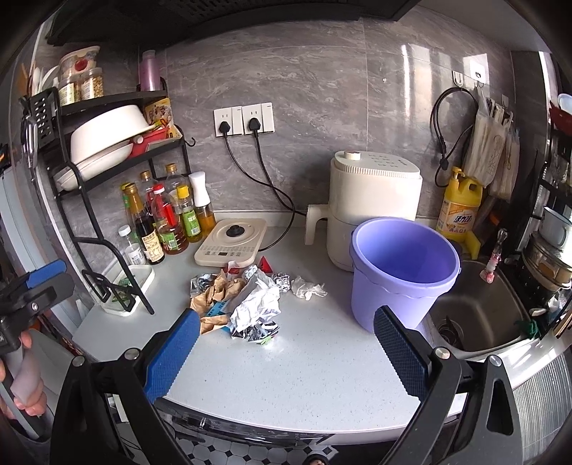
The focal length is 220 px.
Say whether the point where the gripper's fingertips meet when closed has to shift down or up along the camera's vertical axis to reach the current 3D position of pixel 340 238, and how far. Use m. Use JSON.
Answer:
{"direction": "up", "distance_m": 0.051}

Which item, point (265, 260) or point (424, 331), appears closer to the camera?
point (424, 331)

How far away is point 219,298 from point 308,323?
185 millimetres

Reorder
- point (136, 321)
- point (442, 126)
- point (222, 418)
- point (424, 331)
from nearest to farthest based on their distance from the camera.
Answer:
point (222, 418) → point (424, 331) → point (136, 321) → point (442, 126)

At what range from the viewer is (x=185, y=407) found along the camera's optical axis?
0.27 m

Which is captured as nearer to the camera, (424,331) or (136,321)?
(424,331)

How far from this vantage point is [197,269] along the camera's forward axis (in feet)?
1.83

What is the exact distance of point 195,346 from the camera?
1.197 feet

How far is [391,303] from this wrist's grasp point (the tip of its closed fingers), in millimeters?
226

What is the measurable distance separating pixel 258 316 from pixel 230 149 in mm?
486

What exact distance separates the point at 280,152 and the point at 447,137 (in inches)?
20.15

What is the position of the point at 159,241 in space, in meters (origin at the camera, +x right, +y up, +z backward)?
(-0.381, 0.012, -0.582)

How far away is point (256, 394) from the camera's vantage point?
292 mm

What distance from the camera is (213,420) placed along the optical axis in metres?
0.26

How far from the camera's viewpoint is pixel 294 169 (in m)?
0.62

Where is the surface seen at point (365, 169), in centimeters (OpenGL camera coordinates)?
(14.6, 13.9, -37.2)

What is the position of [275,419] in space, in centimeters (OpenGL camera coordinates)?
(-1.6, -26.3, -25.5)

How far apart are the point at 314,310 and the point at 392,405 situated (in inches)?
9.68

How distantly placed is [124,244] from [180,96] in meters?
0.48

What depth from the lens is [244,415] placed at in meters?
0.26

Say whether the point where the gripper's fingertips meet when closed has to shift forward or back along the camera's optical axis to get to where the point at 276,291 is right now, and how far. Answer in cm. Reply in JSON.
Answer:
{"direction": "forward", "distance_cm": 24.6}

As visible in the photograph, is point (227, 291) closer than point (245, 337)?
No

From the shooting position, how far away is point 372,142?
53.4 centimetres

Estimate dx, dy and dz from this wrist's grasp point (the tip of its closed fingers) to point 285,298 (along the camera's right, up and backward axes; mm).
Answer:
(-3, -78, -336)

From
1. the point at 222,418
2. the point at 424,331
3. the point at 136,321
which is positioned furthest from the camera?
the point at 136,321

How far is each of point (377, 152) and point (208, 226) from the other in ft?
1.85

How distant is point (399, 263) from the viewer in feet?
1.41
